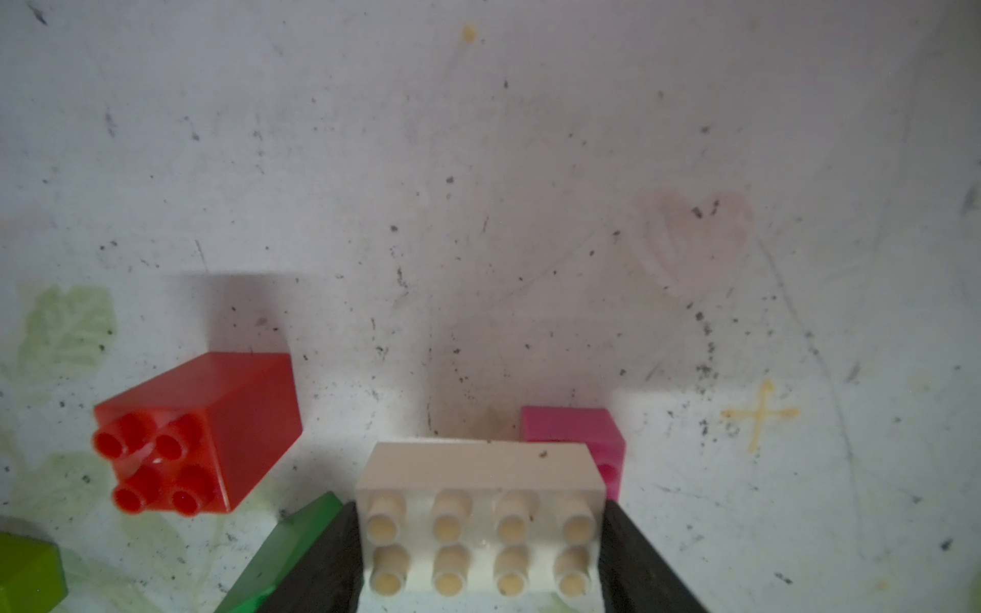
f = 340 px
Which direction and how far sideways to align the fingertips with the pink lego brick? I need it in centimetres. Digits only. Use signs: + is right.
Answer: 2.3
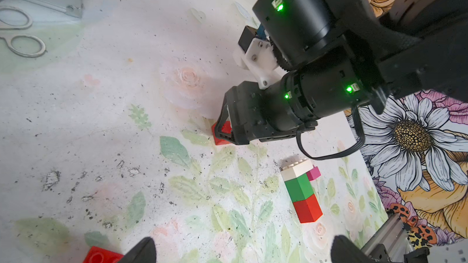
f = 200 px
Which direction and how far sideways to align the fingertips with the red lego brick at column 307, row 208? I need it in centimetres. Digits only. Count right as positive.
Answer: 11.0
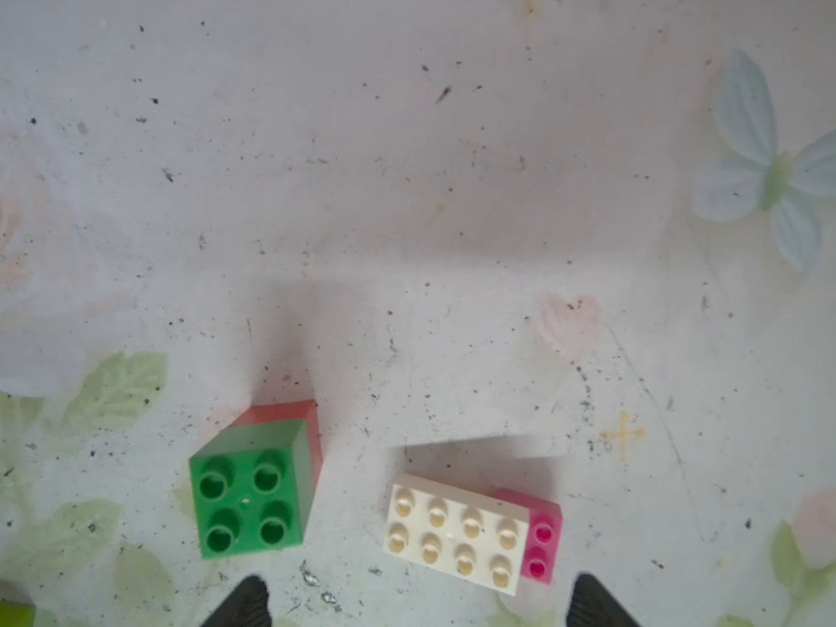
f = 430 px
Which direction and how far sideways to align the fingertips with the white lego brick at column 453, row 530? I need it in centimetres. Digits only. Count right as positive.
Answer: 1.5
